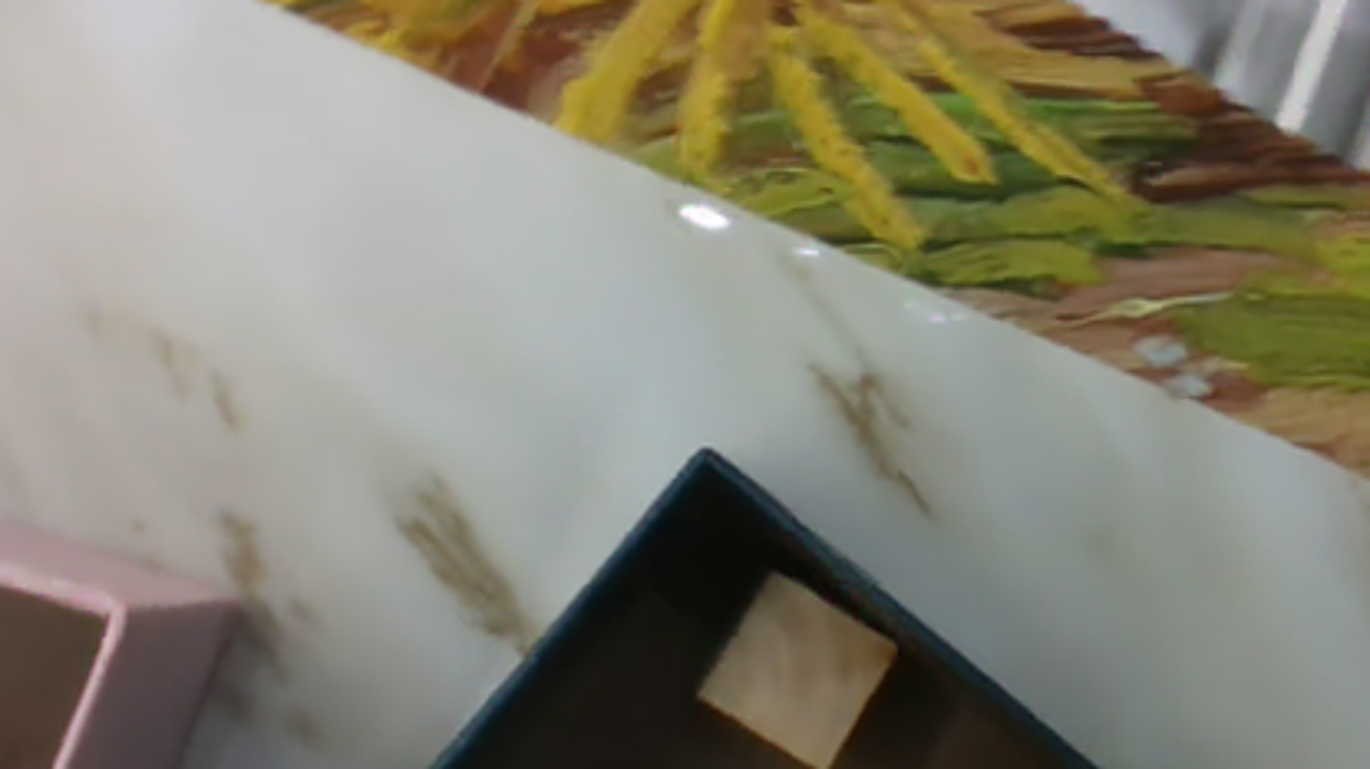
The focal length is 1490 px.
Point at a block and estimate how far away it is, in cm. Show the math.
Position in the image: (803, 665)
Edge pixels: (736, 633), (862, 712)
Size in the image = sqrt((862 - 736)**2 + (712 - 633)**2) = 149 px
Physical size ~ 3.0 cm
Distance from the camera = focal length * physical size / size in the image = 1490 * 3.0 / 149 = 30.0 cm
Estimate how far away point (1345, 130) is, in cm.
36.3
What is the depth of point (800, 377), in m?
0.340
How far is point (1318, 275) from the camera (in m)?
0.356
